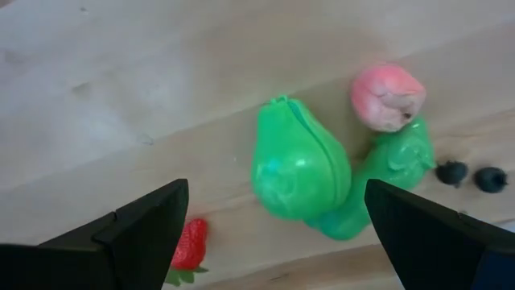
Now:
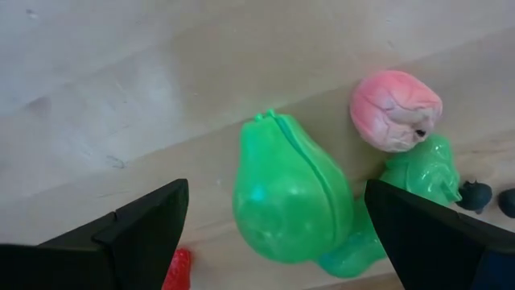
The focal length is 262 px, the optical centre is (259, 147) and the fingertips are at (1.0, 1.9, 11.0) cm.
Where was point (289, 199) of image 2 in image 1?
[299, 170]
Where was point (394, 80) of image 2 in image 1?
[387, 72]
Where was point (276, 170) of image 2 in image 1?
[289, 145]
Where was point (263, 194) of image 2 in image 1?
[278, 164]
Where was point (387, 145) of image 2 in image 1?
[379, 125]
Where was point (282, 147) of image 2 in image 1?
[294, 127]
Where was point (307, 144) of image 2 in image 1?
[315, 125]
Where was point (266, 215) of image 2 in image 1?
[281, 179]
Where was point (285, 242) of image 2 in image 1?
[295, 202]
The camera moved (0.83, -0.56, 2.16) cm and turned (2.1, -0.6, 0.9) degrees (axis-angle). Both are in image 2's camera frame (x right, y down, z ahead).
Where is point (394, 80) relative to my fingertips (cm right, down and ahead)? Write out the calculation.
Match in image 1: (387, 72)
Lens distortion: small
Corrected for the turn = (387, 72) rotated by (-2.1, 0.6, -0.9) degrees = (388, 80)
Disparity in x = 388 - 394 = -6 px, too small to triangulate
Depth ≈ 9.4 cm
Right of the camera = (x - centre x) × depth / focal length = (394 - 259) × 9.4 / 262 = 4.8 cm
Down from the camera = (y - centre y) × depth / focal length = (80 - 147) × 9.4 / 262 = -2.4 cm
From the fingertips = (right, down, depth) - fingertips = (4.8, -2.4, 9.4) - (1.0, 1.9, 11.0) = (3.8, -4.3, -1.6) cm
If I closed now, would that point be between the fingertips? no
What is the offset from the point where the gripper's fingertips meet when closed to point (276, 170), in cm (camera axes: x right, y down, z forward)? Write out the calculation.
Match in image 1: (289, 145)
Lens distortion: small
Corrected for the turn = (289, 145) rotated by (-2.1, 0.6, -0.9) degrees = (292, 154)
Disparity in x = 292 - 276 = 16 px
Pixels from centre = 292 - 259 = 33 px
Depth = (focal length × move right - pixels from centre × move ahead) / disparity = (262 × 0.83 - 33 × 2.16) / 16 = (217.46 - 71.28) / 16 = 146.18 / 16 = 9.1 cm
Right of the camera = (x - centre x) × depth / focal length = (276 - 259) × 9.1 / 262 = 0.6 cm
Down from the camera = (y - centre y) × depth / focal length = (170 - 147) × 9.1 / 262 = 0.8 cm
From the fingertips = (right, down, depth) - fingertips = (0.6, 0.8, 9.1) - (1.0, 1.9, 11.0) = (-0.4, -1.1, -1.9) cm
If I closed now, would that point be between the fingertips? maybe
